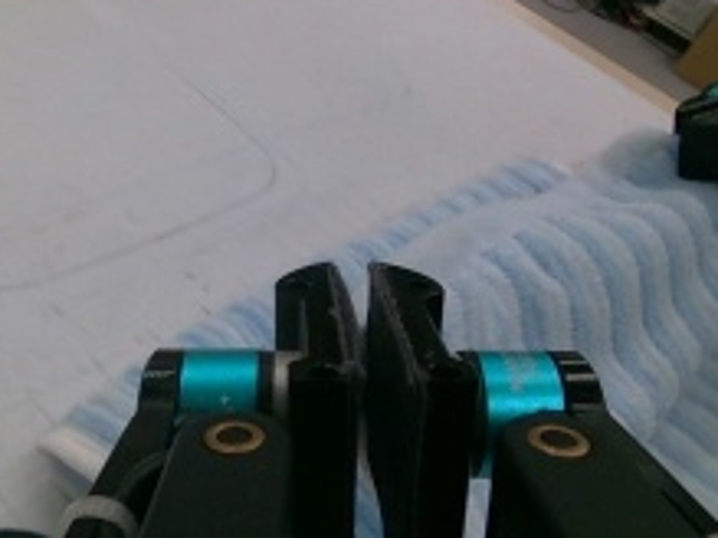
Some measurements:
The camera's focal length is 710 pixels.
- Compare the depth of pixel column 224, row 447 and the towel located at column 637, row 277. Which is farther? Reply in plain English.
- The towel located at column 637, row 277 is the more distant one.
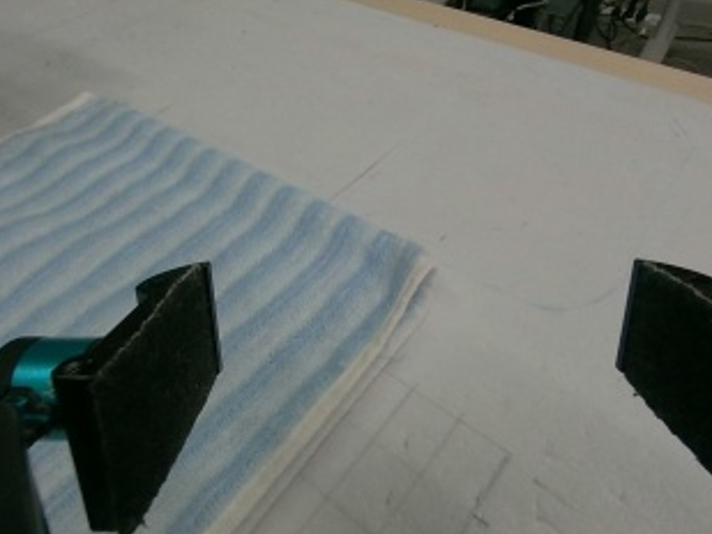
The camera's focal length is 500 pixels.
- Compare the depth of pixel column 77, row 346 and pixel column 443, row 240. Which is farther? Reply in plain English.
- Pixel column 443, row 240 is the more distant one.
